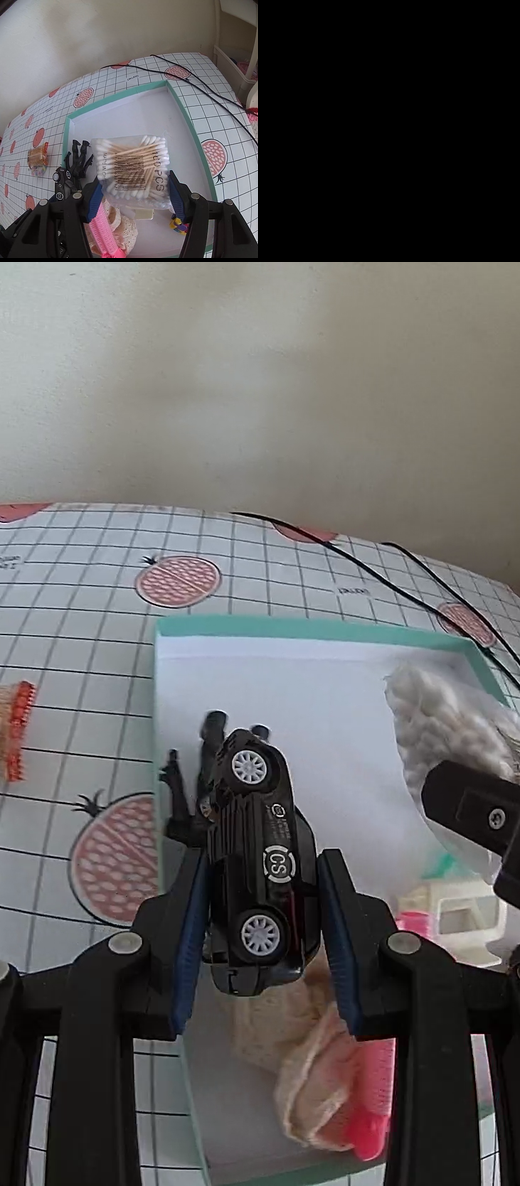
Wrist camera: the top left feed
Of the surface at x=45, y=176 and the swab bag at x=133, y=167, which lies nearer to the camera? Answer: the swab bag at x=133, y=167
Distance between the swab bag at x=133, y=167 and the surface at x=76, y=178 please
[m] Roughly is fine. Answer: 0.13m
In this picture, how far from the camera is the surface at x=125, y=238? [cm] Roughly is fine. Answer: 11cm
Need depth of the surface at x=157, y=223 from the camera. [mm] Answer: 133mm
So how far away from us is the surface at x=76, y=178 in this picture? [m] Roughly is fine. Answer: 0.18m
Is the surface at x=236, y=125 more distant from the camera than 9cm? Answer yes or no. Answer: yes
